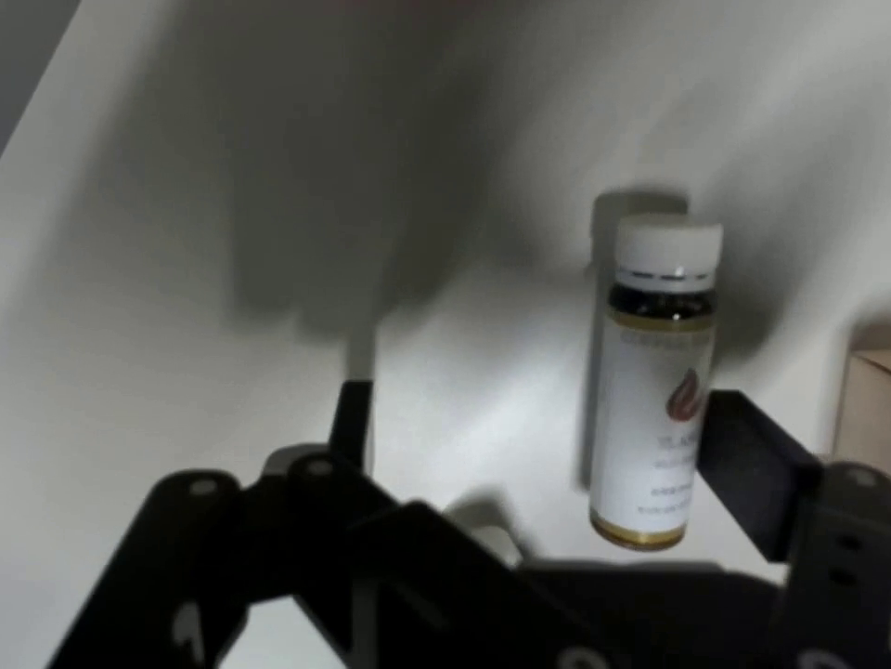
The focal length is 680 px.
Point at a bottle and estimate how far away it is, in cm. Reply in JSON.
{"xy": [657, 333], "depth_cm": 14.9}
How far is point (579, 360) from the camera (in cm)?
17.3
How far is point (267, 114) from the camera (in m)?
0.152
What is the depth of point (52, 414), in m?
0.174
